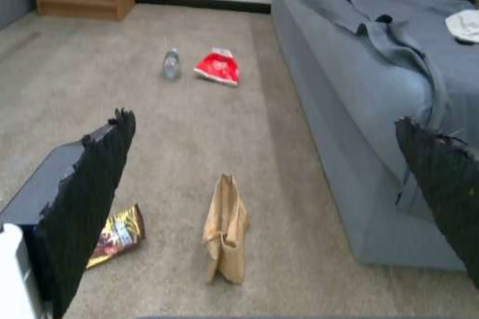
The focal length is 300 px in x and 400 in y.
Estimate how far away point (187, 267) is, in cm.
55.1
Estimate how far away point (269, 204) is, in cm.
68.5
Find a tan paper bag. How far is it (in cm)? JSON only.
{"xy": [230, 221], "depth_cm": 58.3}
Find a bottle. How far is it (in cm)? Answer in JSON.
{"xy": [173, 58], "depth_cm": 109.2}
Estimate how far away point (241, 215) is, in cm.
61.1
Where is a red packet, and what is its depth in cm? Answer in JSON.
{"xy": [218, 67], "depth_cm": 111.9}
